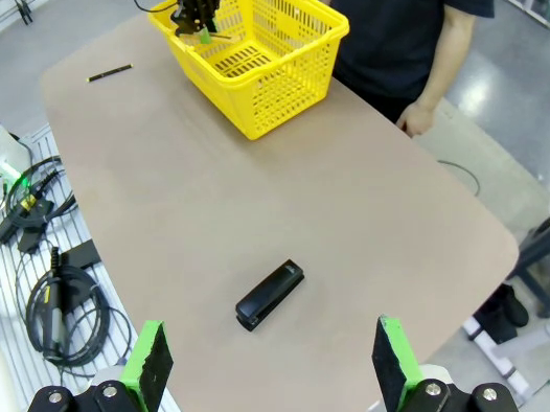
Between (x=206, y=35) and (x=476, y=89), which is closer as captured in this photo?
(x=206, y=35)

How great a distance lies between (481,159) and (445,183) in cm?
132.3

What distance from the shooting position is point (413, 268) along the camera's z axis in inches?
22.35

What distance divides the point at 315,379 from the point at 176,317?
233mm

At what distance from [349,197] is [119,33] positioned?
855mm

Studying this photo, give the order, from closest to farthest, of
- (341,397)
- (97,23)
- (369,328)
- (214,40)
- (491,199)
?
(341,397) < (369,328) < (214,40) < (491,199) < (97,23)

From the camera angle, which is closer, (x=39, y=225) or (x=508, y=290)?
(x=39, y=225)

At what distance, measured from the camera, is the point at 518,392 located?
113.8 centimetres

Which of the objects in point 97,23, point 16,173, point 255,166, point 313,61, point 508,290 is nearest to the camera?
point 313,61

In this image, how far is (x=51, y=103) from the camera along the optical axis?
2.878 ft

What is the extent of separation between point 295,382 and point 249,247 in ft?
0.744

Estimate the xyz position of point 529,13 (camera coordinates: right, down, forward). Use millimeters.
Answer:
(2081, -1579, 2321)

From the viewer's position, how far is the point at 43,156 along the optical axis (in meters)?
0.970

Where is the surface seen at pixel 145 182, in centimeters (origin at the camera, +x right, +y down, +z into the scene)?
(-24.8, -4.6, 70.3)

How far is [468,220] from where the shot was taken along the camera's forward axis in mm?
597

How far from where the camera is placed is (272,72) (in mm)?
576

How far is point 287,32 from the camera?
0.749 metres

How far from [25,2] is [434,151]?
13.773ft

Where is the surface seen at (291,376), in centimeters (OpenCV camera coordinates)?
(2.4, 24.3, 50.6)

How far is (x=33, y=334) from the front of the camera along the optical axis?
2.299 ft

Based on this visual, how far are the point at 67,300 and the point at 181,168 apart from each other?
39.4 cm

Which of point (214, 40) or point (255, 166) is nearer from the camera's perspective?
point (255, 166)

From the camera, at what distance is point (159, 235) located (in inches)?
25.27
